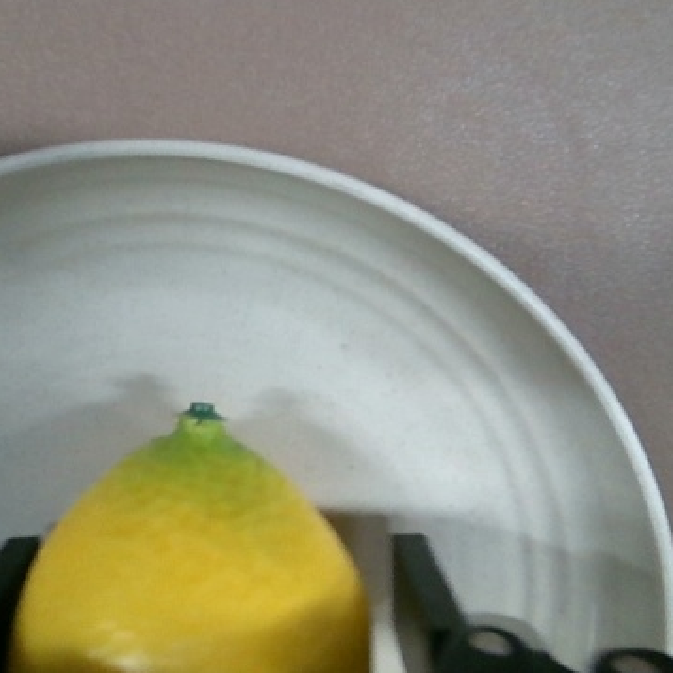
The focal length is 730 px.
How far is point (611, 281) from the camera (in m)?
0.15
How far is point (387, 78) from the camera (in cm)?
14.3
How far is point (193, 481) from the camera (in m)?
0.13
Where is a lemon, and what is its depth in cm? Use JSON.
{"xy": [196, 592], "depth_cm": 11.1}
